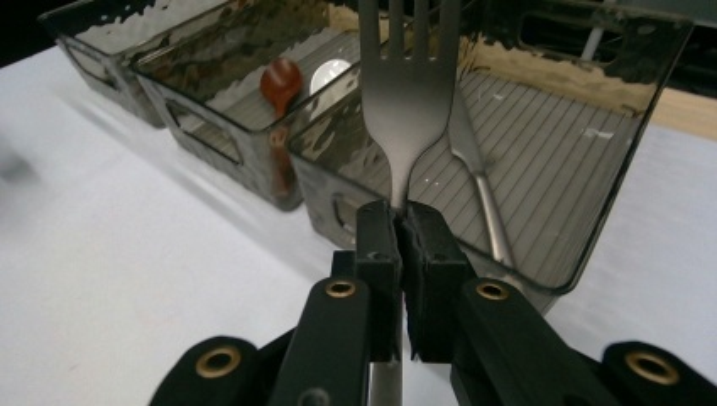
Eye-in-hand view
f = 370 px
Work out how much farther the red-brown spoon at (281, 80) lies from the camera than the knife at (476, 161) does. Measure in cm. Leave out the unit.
7.0
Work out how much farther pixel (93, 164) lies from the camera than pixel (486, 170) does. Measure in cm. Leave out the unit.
4.8
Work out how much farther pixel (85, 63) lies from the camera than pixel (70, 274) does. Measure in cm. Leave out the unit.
10.5
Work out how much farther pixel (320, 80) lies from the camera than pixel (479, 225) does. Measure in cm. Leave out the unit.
9.8
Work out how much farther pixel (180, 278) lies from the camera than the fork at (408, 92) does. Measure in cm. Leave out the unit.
16.0
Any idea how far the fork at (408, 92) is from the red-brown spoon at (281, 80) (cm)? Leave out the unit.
29.7
